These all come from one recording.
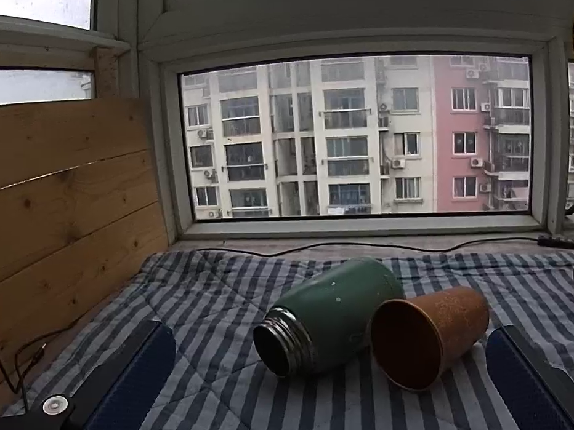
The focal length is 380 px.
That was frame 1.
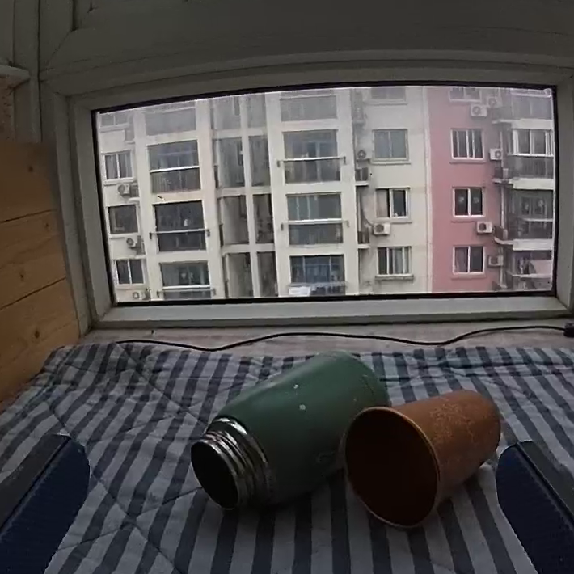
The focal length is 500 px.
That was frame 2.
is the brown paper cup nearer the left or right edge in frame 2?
right
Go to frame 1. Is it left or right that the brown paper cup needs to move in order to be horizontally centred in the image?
left
